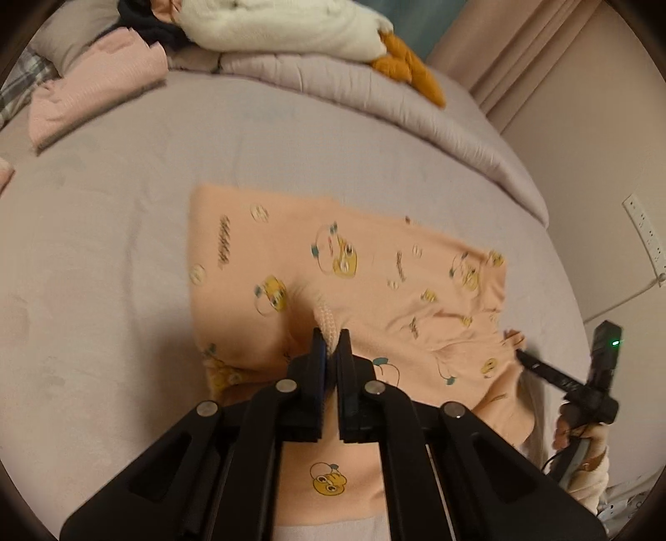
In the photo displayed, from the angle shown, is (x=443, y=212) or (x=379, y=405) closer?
(x=379, y=405)

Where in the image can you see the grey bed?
(104,232)

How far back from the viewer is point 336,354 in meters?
0.10

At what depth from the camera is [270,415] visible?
6.1 cm

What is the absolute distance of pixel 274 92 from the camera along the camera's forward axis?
368mm

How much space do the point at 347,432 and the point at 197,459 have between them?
4.2 cm

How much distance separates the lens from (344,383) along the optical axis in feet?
0.27

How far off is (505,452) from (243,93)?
495mm

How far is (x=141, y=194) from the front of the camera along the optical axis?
0.18 m

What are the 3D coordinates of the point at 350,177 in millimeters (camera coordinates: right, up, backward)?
(20, 120, -310)

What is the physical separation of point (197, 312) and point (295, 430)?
11.1 centimetres

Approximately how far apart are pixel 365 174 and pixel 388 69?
46.1cm

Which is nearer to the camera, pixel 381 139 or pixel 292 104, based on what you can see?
pixel 292 104

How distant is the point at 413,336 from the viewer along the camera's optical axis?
0.21 meters

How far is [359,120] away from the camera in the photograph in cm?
42.1

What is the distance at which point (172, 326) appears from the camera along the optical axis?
14.7 cm

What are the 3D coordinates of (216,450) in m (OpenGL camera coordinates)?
(-0.031, -0.047, -0.050)

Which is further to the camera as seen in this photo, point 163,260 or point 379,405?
point 163,260
